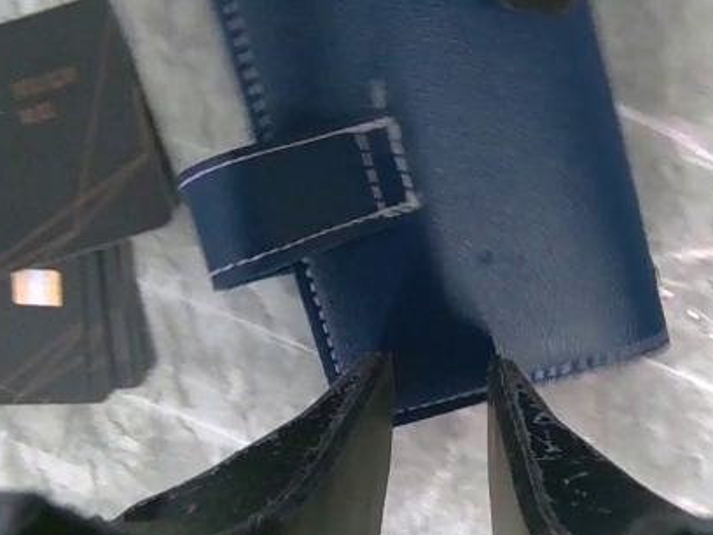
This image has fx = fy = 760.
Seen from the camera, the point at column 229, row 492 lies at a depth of 3 in.
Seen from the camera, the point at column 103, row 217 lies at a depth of 7 in.
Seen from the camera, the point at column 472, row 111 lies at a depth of 6 in.
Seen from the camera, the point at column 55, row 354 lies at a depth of 8 in.
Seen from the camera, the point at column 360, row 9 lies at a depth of 6 in.
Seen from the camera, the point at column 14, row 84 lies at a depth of 7 in.
